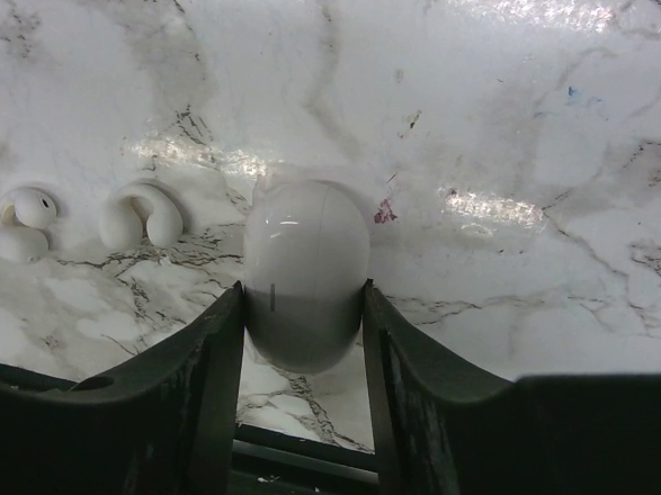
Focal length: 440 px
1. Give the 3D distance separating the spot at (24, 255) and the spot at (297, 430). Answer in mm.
127mm
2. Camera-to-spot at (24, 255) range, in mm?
156mm
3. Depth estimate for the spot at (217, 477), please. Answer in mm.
108mm
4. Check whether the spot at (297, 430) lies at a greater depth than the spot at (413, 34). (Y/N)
Y
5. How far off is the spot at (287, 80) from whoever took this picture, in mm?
133mm
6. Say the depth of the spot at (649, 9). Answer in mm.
117mm
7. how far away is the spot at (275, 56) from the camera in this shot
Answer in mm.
131mm
